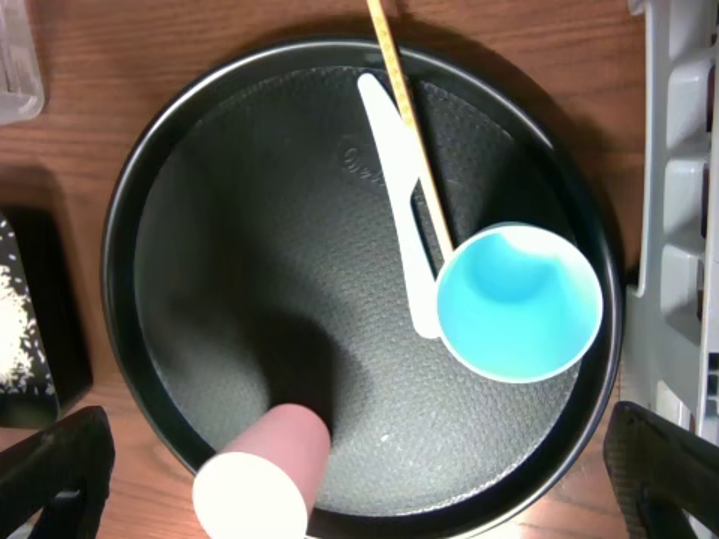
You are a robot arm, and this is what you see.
<question>Which one, up or down in the camera frame, makes the tool point straight at the utensil at (390, 134)?</question>
<answer>In the wrist camera image, pointing straight at the utensil at (390, 134) requires the gripper to move up.</answer>
<question>How far across, left or right, is the round tray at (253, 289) from the jaws?</question>
<answer>The left-right offset of the round tray with respect to the end effector is 78 millimeters to the left.</answer>
<question>How far do I shift left or right to line up with the utensil at (390, 134)?</question>
<answer>The horizontal offset in the image from the tool tip to the utensil at (390, 134) is 18 millimeters to the right.</answer>
